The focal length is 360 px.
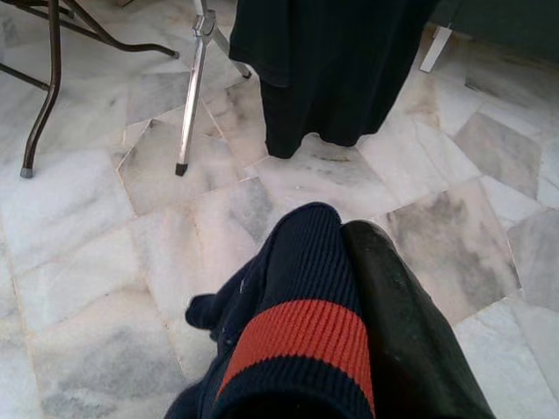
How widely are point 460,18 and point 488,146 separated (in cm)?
38.8

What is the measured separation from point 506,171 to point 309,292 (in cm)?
121.2

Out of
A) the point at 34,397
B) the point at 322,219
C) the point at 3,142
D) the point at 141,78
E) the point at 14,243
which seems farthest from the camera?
the point at 141,78

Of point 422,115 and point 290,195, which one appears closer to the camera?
point 290,195

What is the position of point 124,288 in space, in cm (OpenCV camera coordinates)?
(-34.0, 17.3, 77.9)

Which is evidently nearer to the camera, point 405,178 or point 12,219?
point 12,219

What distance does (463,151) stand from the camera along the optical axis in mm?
1087

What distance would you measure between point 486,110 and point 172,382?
1.245 m

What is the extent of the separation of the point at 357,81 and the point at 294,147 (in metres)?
0.233

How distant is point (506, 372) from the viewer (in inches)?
30.18

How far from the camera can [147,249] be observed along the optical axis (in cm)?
83.1

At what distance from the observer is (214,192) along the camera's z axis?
0.925m

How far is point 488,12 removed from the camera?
97.4cm

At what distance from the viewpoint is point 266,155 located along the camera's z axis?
1.004m

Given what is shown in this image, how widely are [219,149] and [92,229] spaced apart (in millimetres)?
384

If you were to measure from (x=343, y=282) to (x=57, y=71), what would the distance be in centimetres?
102.9

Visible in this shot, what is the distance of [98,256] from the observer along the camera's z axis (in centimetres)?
81.2

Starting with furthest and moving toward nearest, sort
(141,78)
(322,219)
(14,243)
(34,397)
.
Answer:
1. (141,78)
2. (14,243)
3. (34,397)
4. (322,219)

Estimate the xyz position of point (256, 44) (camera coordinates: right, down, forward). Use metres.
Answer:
(-0.038, -0.269, 0.574)

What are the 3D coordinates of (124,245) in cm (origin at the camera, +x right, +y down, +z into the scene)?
(-36.3, 8.4, 83.0)

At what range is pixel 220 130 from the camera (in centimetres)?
103.8

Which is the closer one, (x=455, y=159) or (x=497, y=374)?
(x=497, y=374)

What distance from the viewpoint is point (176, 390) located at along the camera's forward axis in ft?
2.258
